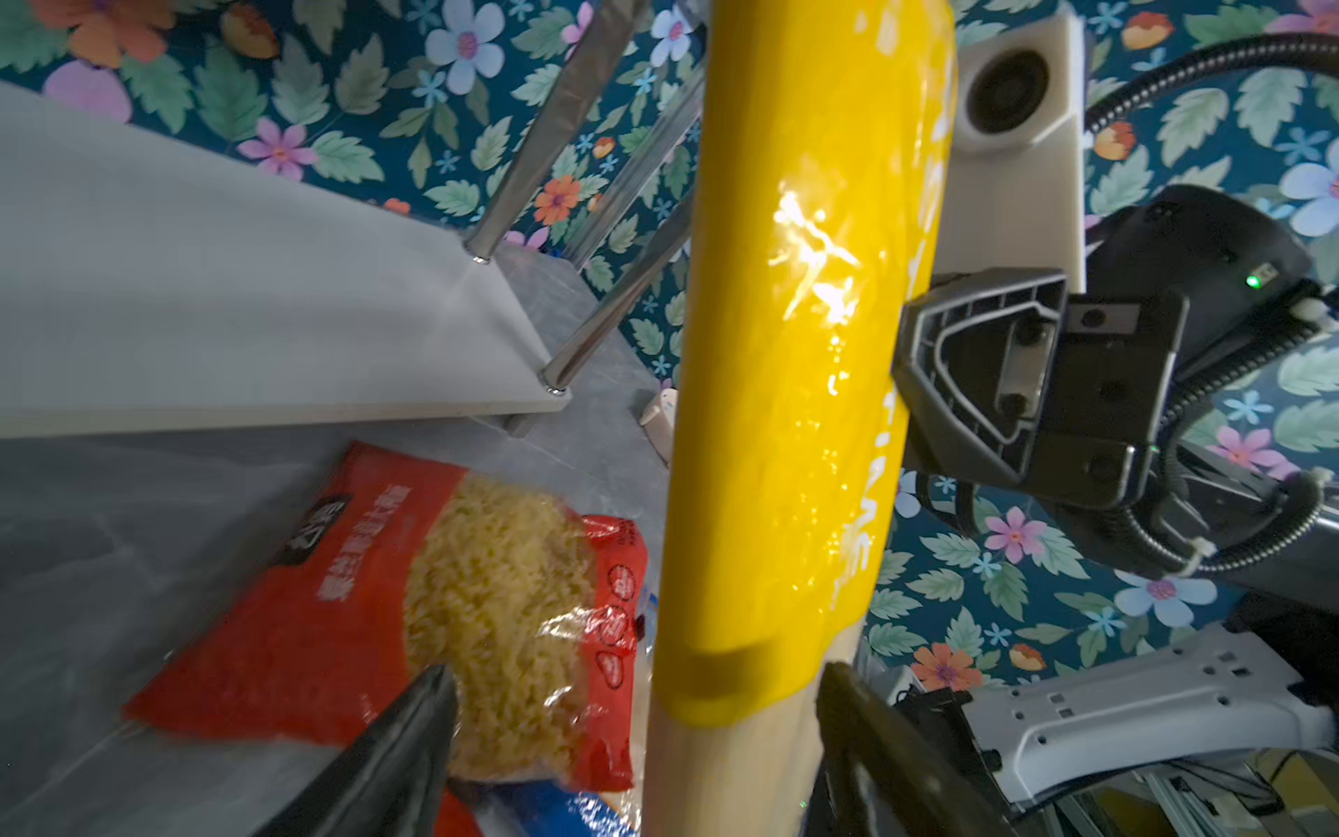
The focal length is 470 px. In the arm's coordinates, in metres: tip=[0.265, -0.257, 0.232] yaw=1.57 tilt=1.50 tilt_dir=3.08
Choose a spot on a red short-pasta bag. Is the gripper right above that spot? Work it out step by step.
Red short-pasta bag: at (434, 565)
Spot straight below the gripper: (638, 693)
Gap right in the picture ≈ -0.020 m
Gap up in the picture ≈ 0.119 m
Picture right, in the arm's axes = (cos(yaw), sin(yaw)) = (cos(1.57), sin(1.57)) = (0.001, 1.000)
Picture up, in the arm's axes = (-sin(yaw), cos(yaw)) = (-1.000, 0.001)
Move = gap right · picture right + gap up · picture up = -0.020 · (0.001, 1.000) + 0.119 · (-1.000, 0.001) = (-0.119, -0.020) m
New position = tip + move = (0.265, -0.257) + (-0.119, -0.020) = (0.146, -0.277) m
Distance to move = √((-0.119)² + (-0.020)²) = 0.121 m
Lined up (within 0.02 m)? 0.121 ≥ 0.02, so no
